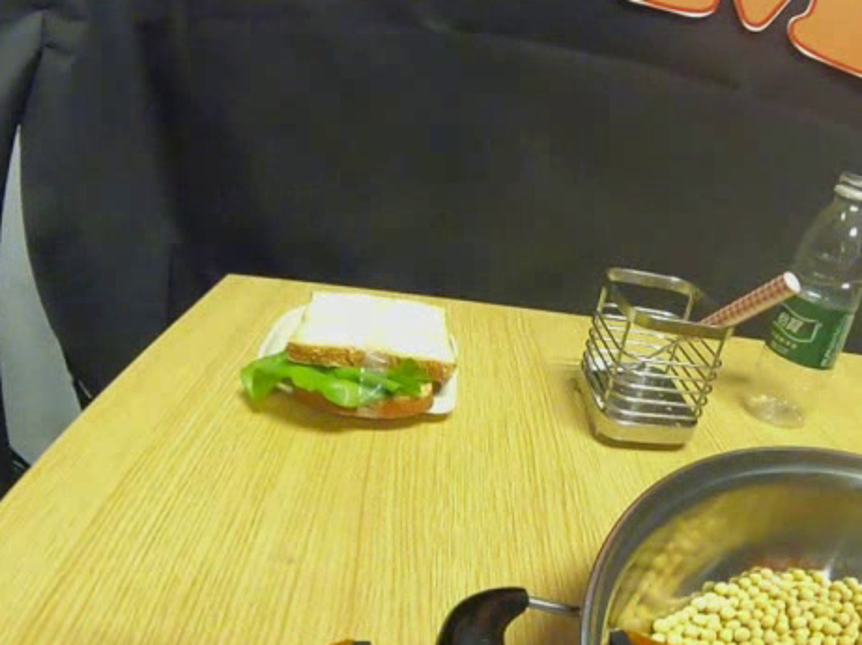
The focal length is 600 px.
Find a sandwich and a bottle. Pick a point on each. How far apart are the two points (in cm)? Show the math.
Sandwich: pixel (361, 363), depth ≈ 36.9 cm
Bottle: pixel (834, 251), depth ≈ 41.1 cm
Gap across the image ≈ 36.8 cm
Depth gap = 41.1 − 36.9 = 4.2 cm
Total distance = √(gap across the image² + depth gap²) = √(36.8² + 4.2²) = 37.0 cm
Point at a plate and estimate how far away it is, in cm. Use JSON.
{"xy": [444, 391], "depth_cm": 40.8}
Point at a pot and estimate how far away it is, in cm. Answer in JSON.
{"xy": [784, 509], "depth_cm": 25.5}
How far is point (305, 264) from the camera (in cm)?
70.5
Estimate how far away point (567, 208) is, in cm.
66.8
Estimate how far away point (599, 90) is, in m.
0.591
